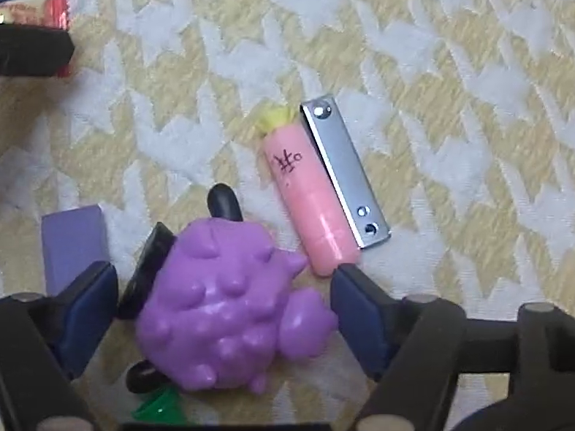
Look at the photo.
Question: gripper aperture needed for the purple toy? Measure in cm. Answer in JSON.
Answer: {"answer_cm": 4.2}

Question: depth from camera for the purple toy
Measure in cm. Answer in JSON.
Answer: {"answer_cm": 12.7}

